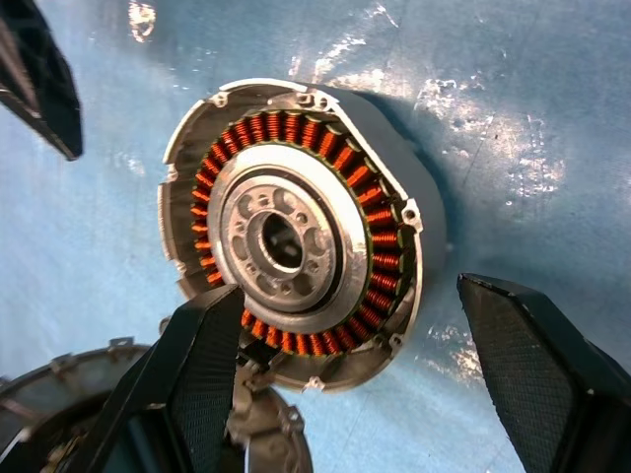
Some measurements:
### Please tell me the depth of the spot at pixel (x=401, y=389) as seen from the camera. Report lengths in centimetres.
Roughly 14.3 centimetres.

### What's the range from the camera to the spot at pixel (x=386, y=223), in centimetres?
Roughly 10.3 centimetres.

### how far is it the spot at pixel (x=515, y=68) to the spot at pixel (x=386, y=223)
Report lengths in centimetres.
Roughly 5.6 centimetres.

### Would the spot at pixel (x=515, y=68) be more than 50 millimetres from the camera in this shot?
Yes.

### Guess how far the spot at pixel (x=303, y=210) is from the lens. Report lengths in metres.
Roughly 0.113 metres.

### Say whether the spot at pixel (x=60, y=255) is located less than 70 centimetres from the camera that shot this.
Yes.

